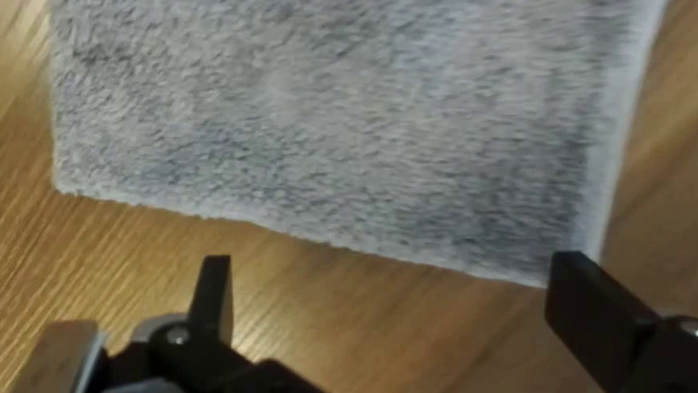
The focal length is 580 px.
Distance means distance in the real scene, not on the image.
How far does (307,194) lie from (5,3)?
0.119m

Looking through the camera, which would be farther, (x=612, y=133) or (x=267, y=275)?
(x=267, y=275)

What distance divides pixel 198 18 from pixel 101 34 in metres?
0.034

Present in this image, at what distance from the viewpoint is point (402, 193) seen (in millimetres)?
201

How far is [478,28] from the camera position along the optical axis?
0.182m

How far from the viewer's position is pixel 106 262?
0.216 metres

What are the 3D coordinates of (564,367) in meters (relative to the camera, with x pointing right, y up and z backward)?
(0.080, -0.064, -0.225)

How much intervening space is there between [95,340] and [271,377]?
3.8 centimetres

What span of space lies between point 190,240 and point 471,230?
10.1cm

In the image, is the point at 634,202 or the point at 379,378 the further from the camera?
the point at 379,378

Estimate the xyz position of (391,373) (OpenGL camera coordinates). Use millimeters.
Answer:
(16, -69, -229)

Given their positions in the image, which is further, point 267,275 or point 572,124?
point 267,275

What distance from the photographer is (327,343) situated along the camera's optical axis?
0.225 meters

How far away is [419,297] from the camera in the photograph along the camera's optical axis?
0.217m

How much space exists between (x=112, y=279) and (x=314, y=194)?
0.289 feet

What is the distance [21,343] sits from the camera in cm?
23.2

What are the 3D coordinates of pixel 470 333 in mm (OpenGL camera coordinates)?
(45, -51, -221)

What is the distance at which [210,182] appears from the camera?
7.99 inches

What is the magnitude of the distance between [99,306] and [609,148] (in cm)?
19.3

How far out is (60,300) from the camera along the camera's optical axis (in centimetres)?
22.3

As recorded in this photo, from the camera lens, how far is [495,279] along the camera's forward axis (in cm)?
21.3
